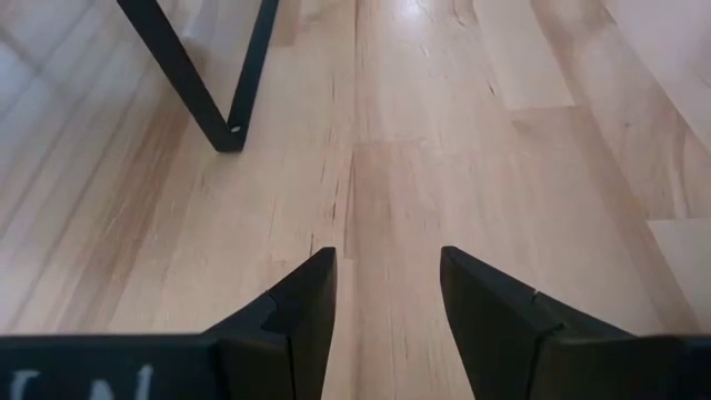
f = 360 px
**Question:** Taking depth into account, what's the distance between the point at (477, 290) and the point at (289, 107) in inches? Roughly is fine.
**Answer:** 7 inches

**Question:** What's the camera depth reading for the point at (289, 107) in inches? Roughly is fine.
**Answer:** 9 inches

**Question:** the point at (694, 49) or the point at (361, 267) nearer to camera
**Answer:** the point at (361, 267)

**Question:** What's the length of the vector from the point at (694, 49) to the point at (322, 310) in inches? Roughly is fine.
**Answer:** 12 inches

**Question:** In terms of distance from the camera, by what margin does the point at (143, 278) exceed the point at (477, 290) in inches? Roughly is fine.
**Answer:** 4 inches

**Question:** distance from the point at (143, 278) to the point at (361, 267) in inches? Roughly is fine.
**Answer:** 4 inches

